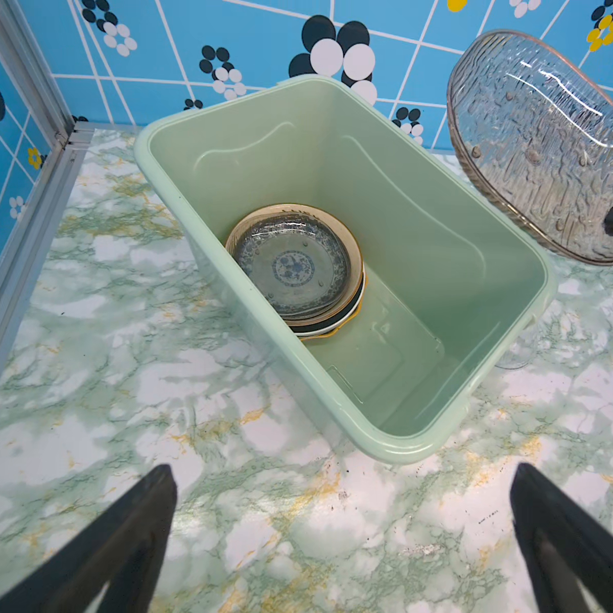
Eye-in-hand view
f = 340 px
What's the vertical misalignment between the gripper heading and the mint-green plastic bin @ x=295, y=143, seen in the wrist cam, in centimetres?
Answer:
up by 4.3 cm
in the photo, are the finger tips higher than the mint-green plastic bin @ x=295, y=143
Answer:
nope
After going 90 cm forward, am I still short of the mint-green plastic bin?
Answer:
nope
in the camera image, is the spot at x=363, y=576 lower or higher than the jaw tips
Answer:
lower
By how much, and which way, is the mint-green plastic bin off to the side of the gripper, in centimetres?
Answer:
left by 5.5 cm
